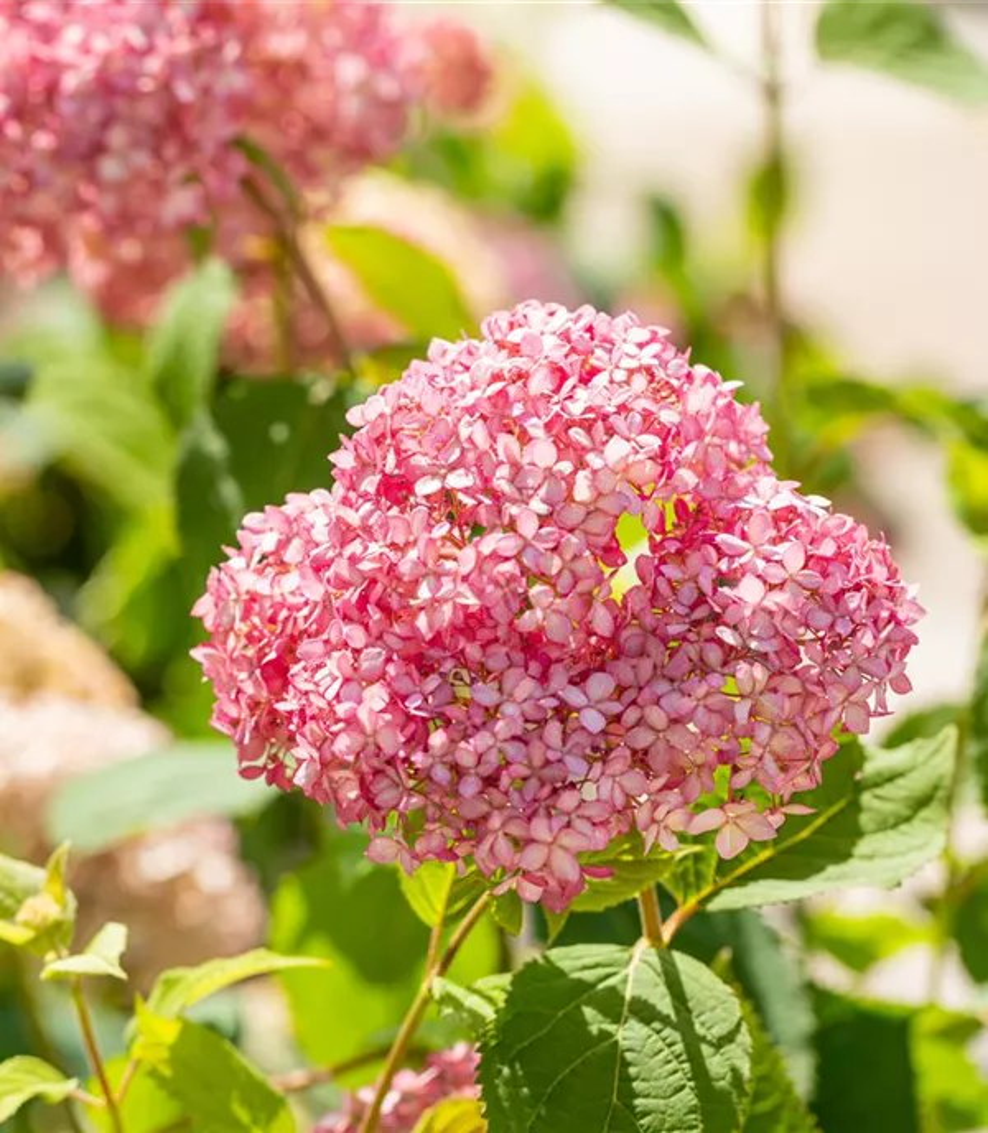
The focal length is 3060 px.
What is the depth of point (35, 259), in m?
0.887
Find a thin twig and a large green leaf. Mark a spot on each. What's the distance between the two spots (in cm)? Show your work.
Thin twig: at (302, 267), depth ≈ 87.5 cm
Large green leaf: at (838, 832), depth ≈ 68.2 cm
Gap across the image ≈ 19.6 cm
Depth gap = 87.5 - 68.2 = 19.3 cm
Straight-line distance = √(gap across the image² + depth gap²) = √(19.6² + 19.3²) = 27.5 cm
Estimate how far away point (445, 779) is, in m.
0.592
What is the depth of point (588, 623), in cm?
60.4
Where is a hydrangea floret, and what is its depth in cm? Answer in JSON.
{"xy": [532, 618], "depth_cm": 59.6}
